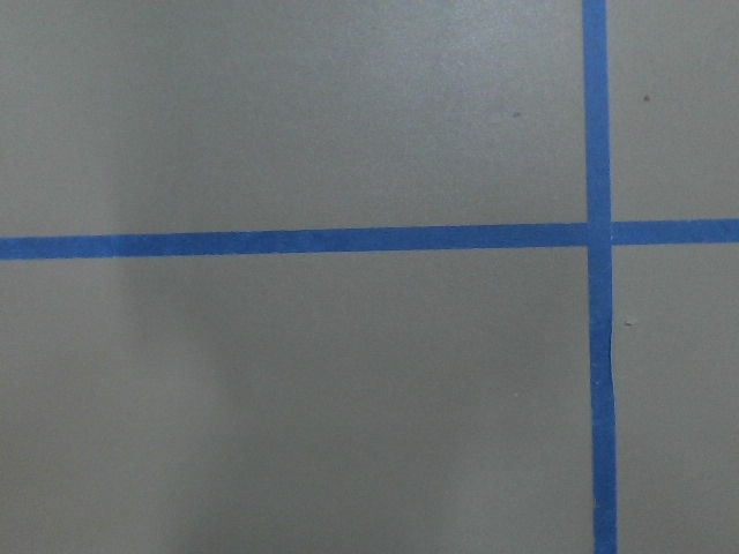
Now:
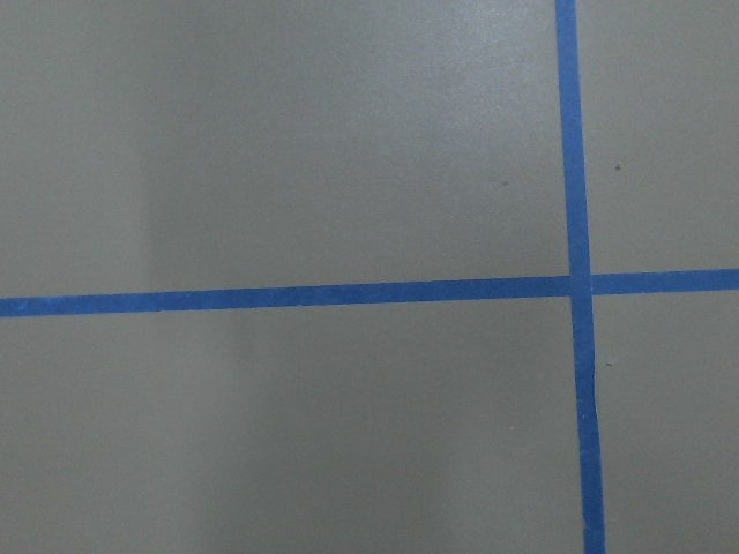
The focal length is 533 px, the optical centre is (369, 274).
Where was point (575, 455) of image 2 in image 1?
[587, 425]
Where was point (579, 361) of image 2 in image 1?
[594, 320]
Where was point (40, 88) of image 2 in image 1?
out of view
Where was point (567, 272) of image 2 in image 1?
[585, 219]
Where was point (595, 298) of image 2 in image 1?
[615, 248]
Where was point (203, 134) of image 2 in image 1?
[164, 49]
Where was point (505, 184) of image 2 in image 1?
[516, 115]
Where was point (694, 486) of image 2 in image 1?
[718, 461]
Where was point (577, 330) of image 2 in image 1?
[594, 285]
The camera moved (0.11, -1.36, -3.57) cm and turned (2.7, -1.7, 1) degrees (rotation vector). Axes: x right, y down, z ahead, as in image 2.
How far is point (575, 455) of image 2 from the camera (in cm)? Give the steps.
Same point in image 1: (587, 425)
Lens distortion: small
Corrected for the turn = (587, 425) rotated by (-2.7, 1.7, -1) degrees = (612, 451)
Shift in x = 612 − 575 = 37 px
Pixels from centre = 612 − 369 = 243 px
Depth = (focal length × move right − pixels from centre × move ahead) ÷ shift = (533 × 0.11 − 243 × (-3.57)) ÷ 37 = (58.63 − (-867.51)) ÷ 37 = 926.14 ÷ 37 = 25.0 cm
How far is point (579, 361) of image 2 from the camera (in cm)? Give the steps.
Same point in image 1: (594, 320)
Lens distortion: small
Corrected for the turn = (594, 320) rotated by (-2.7, 1.7, -1) degrees = (615, 342)
Shift in x = 615 − 579 = 36 px
Pixels from centre = 615 − 369 = 246 px
Depth = (focal length × move right − pixels from centre × move ahead) ÷ shift = (533 × 0.11 − 246 × (-3.57)) ÷ 36 = (58.63 − (-878.22)) ÷ 36 = 936.85 ÷ 36 = 26.0 cm
